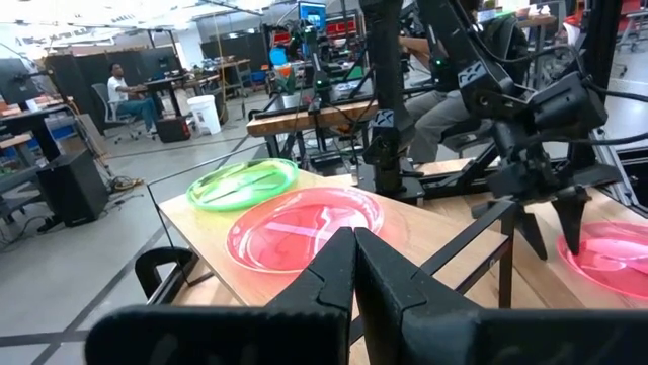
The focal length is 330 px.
At what distance from the camera does pixel (74,84) appear?
about 4.39 meters
Distance of pixel (79,212) from the lens?
about 2.83 meters
From where this photo was taken, how far away is pixel (152,103)?
about 4.86 meters
I want to know how far pixel (594,31) is from pixel (74,84).
about 5.57 meters
How far is pixel (251,84) from me, looking through this camera?
about 5.02 meters
Measure pixel (79,212) to pixel (555,247), straight line.
about 3.43 meters
How far away from the viewer does pixel (555,247) sit?
about 0.47 meters
